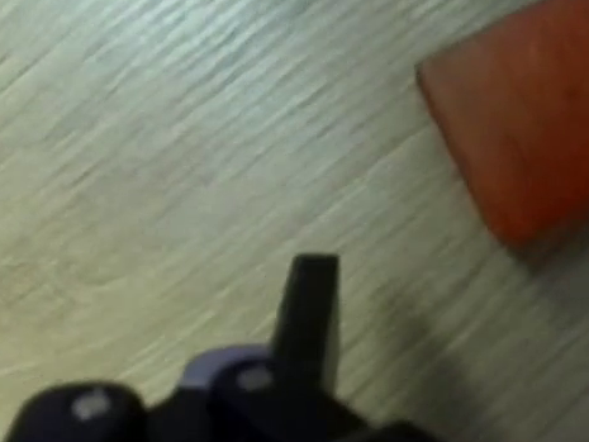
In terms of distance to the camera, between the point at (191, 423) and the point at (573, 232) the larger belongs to the point at (573, 232).
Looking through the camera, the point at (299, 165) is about 209 mm away.
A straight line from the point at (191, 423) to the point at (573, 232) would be 116 mm long.
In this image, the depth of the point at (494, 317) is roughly 206 mm.
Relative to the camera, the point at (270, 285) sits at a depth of 211 mm.
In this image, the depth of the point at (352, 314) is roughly 209 mm.
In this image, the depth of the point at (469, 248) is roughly 206 mm.
